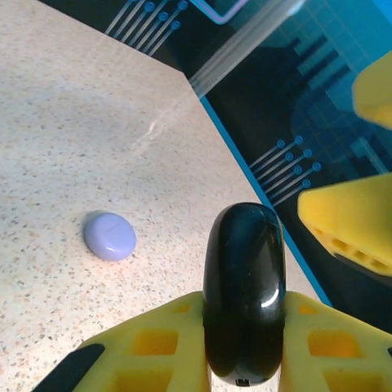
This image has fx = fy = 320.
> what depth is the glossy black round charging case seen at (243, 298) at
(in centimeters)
Roughly 6.8 centimeters from the viewpoint.
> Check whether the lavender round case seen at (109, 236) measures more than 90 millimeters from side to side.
no
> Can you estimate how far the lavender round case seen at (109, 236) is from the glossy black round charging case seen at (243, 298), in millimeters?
Around 258 millimeters.
